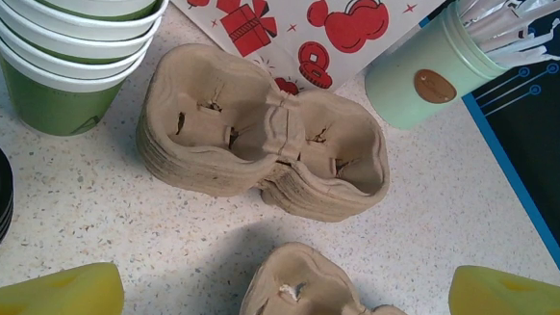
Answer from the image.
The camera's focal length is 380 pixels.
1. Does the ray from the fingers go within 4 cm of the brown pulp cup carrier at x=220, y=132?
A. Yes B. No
B
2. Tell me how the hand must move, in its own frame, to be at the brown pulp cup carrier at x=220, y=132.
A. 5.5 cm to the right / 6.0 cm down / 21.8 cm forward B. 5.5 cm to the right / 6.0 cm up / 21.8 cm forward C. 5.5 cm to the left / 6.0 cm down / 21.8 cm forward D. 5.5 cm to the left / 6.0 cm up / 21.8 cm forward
C
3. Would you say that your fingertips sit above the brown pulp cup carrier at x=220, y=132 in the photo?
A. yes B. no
B
